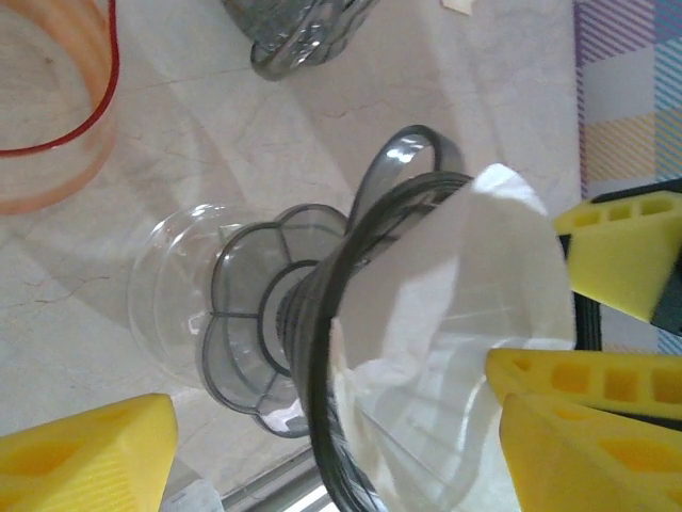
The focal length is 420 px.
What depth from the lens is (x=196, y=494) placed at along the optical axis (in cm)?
24.6

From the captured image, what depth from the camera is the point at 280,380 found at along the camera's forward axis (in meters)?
0.169

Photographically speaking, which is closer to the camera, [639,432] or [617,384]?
[639,432]

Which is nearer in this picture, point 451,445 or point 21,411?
point 451,445

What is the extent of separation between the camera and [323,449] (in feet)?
0.303

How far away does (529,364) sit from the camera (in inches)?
4.95

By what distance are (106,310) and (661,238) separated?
252mm

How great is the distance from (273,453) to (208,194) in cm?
17.9

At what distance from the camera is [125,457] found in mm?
70

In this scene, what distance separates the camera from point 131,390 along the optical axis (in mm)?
227

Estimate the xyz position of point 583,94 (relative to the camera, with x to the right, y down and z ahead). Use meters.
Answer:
(0.374, -0.245, 0.623)

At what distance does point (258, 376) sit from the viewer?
0.533 feet

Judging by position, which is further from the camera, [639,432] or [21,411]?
[21,411]

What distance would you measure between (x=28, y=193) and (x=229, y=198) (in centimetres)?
10.2

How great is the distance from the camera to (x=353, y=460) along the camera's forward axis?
0.097 metres

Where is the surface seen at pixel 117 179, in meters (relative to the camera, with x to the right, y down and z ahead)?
(-0.114, -0.041, 0.218)

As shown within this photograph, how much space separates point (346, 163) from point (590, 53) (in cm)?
53.2

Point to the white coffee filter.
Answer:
(469, 277)
